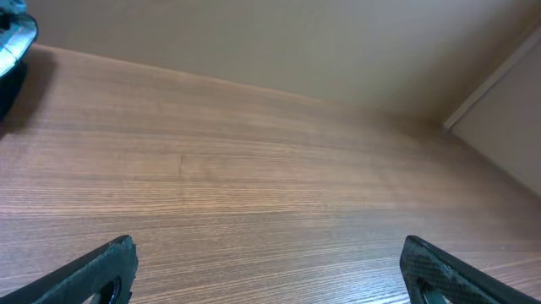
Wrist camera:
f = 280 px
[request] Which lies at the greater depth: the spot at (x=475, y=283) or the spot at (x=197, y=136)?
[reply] That would be the spot at (x=197, y=136).
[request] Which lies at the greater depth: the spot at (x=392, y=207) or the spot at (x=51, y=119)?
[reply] That would be the spot at (x=392, y=207).
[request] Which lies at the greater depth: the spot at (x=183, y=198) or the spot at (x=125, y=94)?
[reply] That would be the spot at (x=125, y=94).
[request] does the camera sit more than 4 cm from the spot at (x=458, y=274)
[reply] yes
